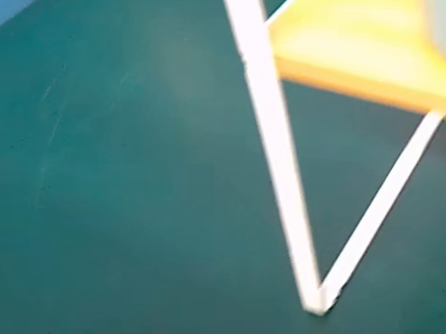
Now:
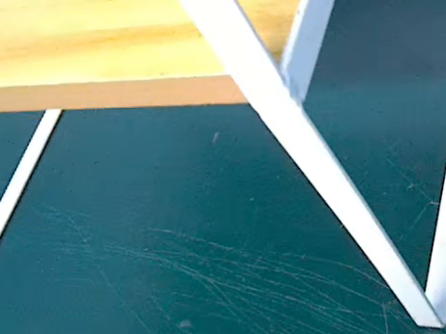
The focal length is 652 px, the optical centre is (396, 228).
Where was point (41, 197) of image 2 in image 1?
[399, 238]
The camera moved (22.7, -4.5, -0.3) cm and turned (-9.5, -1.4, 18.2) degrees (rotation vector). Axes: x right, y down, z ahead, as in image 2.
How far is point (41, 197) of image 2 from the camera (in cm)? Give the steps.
Match in image 1: (399, 238)
Lens distortion: small
With the camera's turn undone = (399, 238) rotated by (9.5, 1.4, -18.2) degrees = (401, 127)
Shift in x = 401 - 41 = 360 px
Pixels from centre = 401 - 396 = 5 px
Depth = (focal length * move right - pixels from centre * move ahead) / shift = (652 * 22.7 - 5 * (-0.3)) / 360 = (14800.4 - (-1.5)) / 360 = 14801.9 / 360 = 41.1 cm
